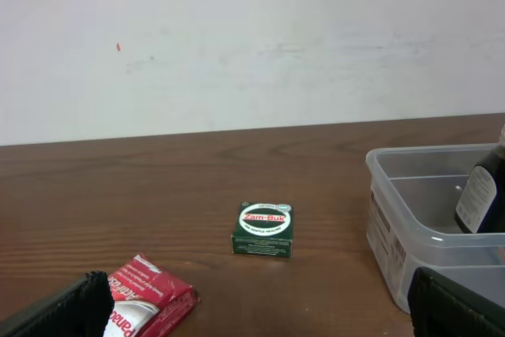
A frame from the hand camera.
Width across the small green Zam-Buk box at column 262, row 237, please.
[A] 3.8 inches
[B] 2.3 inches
[B] 2.3 inches

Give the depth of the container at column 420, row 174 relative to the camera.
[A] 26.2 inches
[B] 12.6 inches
[B] 12.6 inches

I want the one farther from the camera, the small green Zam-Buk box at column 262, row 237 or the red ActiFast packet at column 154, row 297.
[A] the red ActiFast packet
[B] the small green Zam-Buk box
[B] the small green Zam-Buk box

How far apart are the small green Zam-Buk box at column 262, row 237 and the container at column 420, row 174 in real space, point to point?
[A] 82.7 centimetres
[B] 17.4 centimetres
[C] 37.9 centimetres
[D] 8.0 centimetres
[B] 17.4 centimetres

